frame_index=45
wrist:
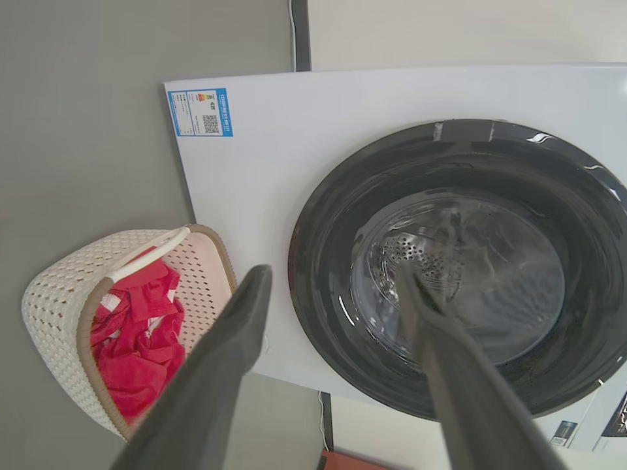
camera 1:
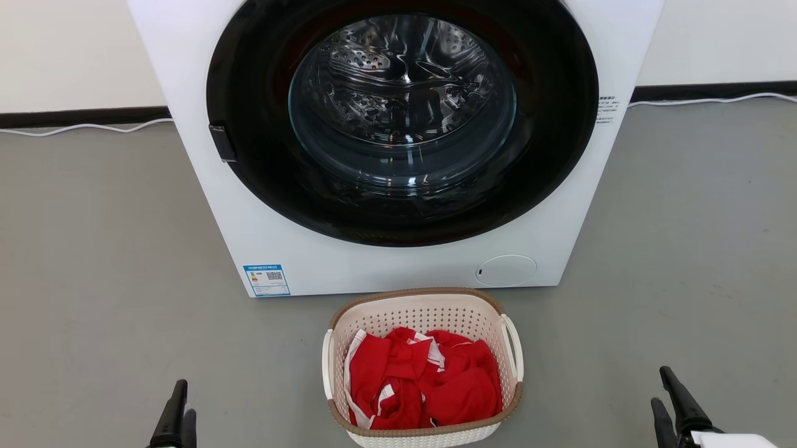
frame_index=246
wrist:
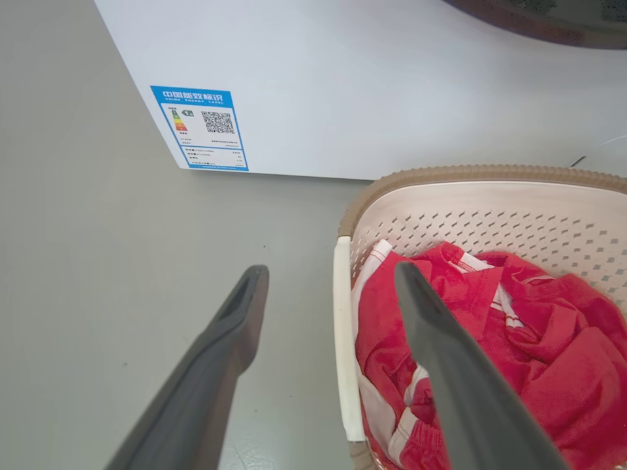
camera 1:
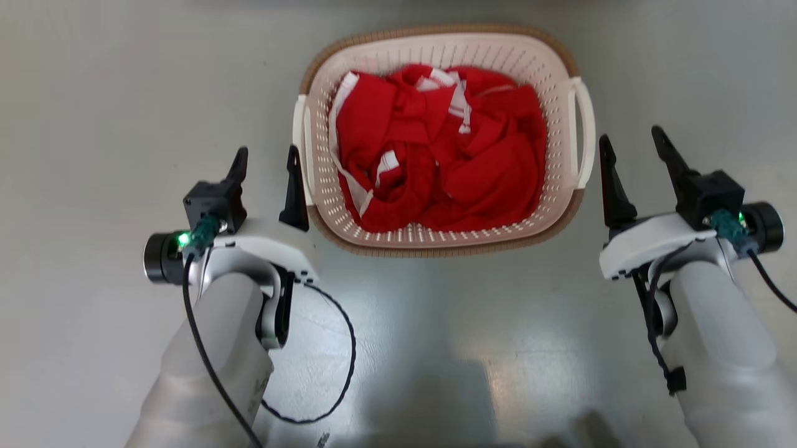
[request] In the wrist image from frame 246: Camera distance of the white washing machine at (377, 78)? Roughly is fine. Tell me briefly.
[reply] Depth: 12 in.
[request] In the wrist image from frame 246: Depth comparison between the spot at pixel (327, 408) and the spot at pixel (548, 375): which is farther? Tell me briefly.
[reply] My answer is the spot at pixel (327, 408).
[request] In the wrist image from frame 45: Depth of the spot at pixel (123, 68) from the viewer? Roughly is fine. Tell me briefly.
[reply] Looks like 20 in.
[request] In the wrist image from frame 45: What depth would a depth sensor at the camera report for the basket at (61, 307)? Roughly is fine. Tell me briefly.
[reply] That's 14 in.
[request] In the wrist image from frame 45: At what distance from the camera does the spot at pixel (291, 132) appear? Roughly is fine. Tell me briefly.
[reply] Its depth is about 20 in.
